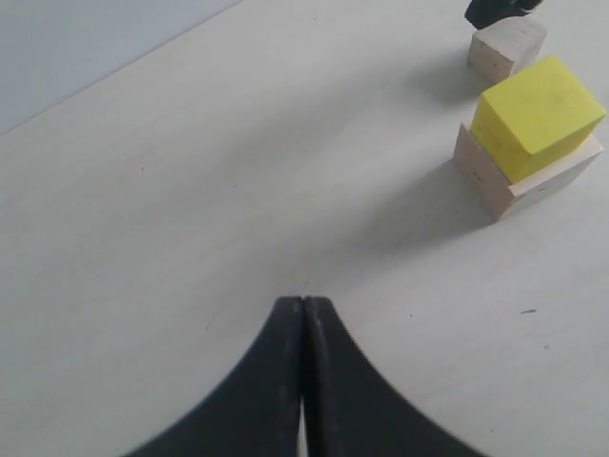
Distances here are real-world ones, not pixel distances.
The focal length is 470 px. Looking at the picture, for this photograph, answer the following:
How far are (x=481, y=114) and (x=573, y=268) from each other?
17.6 cm

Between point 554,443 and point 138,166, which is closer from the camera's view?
point 554,443

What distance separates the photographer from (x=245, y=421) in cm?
6.5

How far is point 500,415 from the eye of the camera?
1.332 ft

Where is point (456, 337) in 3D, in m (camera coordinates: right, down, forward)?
(0.141, 0.119, 0.431)

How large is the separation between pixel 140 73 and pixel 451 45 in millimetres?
381

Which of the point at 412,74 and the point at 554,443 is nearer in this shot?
the point at 554,443

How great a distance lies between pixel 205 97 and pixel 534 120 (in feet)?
1.234

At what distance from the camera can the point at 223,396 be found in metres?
0.073

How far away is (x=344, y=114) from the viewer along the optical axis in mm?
523

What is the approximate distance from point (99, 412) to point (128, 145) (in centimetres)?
30.0

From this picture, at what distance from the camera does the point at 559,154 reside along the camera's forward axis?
0.364 metres

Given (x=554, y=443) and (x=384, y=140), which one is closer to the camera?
(x=554, y=443)

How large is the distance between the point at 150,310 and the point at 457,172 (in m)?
0.352

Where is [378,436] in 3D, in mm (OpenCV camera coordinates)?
(10, 30, 63)

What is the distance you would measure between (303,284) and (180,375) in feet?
0.506

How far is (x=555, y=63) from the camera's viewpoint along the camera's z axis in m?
0.343

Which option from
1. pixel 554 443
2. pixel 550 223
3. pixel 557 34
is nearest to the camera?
pixel 554 443

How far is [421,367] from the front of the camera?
43.0cm

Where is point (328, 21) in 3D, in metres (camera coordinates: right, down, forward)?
(0.031, -0.223, 0.565)

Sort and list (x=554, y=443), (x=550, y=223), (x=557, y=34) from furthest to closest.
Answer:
(x=557, y=34) → (x=550, y=223) → (x=554, y=443)

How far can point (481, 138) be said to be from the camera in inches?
15.31

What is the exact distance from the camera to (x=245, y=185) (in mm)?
524
